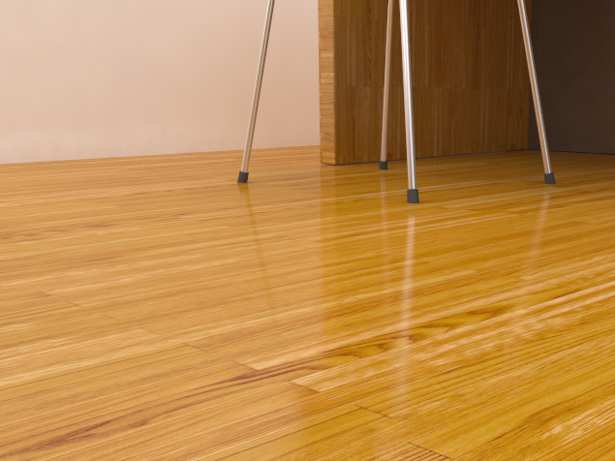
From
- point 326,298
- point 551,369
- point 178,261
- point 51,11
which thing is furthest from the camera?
point 51,11

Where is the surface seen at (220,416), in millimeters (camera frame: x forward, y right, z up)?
(430, -43, -93)

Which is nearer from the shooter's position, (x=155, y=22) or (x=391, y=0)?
(x=391, y=0)

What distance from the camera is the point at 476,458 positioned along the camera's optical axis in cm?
37

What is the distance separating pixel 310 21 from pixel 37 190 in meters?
1.29

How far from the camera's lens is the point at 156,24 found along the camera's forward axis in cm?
221

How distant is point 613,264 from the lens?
0.78 meters

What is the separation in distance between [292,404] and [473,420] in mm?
94

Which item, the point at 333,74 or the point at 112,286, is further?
the point at 333,74

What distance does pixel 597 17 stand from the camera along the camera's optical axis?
214 centimetres

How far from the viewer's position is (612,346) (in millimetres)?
530

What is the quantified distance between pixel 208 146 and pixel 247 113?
0.16m

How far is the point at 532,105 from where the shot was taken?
2.32m

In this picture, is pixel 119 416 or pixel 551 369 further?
pixel 551 369

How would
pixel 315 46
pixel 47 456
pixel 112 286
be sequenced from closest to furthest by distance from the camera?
1. pixel 47 456
2. pixel 112 286
3. pixel 315 46

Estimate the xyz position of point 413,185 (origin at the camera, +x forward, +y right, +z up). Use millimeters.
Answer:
(1241, 153, 65)

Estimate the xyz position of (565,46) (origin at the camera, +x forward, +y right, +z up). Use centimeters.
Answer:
(222, 67, 48)

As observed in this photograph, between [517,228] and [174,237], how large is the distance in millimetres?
397

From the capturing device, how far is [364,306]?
645 millimetres

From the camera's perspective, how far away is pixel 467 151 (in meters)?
2.17

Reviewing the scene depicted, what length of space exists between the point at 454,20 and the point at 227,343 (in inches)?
66.2

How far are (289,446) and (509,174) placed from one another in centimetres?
134

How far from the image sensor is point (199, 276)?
76 centimetres
